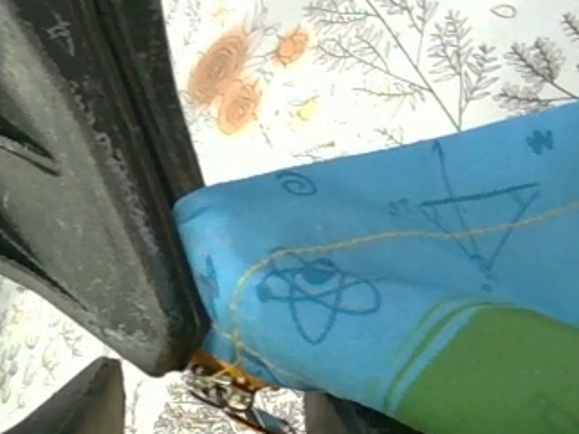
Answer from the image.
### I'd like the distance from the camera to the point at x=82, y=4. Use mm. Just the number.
121

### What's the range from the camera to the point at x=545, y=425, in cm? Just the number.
9.8

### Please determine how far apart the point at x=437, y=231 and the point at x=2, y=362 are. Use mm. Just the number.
385

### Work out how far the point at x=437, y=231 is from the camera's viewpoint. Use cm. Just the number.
13.7

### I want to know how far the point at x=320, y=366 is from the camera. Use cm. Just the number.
10.7

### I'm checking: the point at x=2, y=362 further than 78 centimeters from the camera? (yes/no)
No

